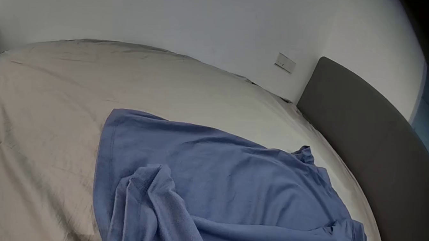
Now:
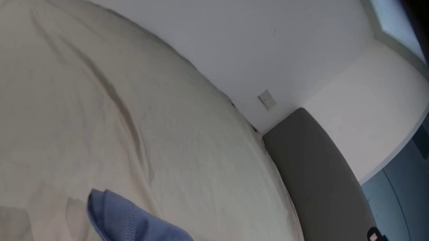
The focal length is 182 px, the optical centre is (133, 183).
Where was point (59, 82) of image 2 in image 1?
[3, 172]
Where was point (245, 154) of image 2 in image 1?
[285, 143]
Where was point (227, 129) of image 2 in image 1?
[254, 120]
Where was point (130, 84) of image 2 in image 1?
[98, 126]
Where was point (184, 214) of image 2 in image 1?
out of view
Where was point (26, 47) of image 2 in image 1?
out of view
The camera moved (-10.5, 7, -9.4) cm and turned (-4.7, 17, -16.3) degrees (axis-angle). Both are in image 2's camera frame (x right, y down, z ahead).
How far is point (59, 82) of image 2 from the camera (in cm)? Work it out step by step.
In image 1: (3, 172)
Lens distortion: too large to triangulate
Depth ≈ 24.1 cm
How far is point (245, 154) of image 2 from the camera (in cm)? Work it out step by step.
In image 1: (285, 143)
Lens distortion: too large to triangulate
Depth ≈ 63.4 cm
